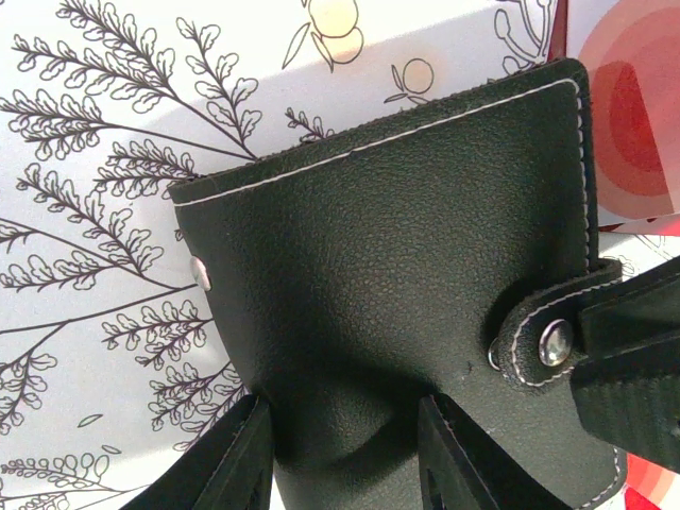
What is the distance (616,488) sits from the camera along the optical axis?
0.373ft

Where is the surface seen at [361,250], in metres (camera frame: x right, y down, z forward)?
(0.004, -0.001, 0.079)

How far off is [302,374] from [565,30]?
0.295 feet

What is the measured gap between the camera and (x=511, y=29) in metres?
0.095

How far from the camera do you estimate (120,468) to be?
95 millimetres

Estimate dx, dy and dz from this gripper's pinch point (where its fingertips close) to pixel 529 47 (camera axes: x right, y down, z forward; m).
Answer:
(0.039, -0.078, 0.002)

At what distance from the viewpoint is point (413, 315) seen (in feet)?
0.281

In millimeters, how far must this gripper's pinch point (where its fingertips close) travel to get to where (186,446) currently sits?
35

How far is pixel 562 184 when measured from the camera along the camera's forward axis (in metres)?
0.086

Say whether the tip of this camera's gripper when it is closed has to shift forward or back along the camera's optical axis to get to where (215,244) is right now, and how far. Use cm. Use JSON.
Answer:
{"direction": "back", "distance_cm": 2.0}

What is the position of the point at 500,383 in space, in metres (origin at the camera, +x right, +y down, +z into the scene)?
(0.033, 0.027, 0.095)

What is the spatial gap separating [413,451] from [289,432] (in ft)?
0.087

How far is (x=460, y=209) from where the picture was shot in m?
0.082

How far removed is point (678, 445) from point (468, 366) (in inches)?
1.40

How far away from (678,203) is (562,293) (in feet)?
0.175

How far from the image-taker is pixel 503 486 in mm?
58

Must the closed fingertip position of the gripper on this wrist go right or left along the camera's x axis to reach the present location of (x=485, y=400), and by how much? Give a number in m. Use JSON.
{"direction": "right", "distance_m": 0.029}

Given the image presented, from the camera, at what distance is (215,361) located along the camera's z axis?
95mm

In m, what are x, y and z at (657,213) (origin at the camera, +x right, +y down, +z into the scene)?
(0.079, -0.010, 0.114)

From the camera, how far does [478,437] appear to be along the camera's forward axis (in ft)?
0.232

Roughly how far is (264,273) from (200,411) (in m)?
0.040

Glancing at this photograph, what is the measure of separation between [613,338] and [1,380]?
0.118 m
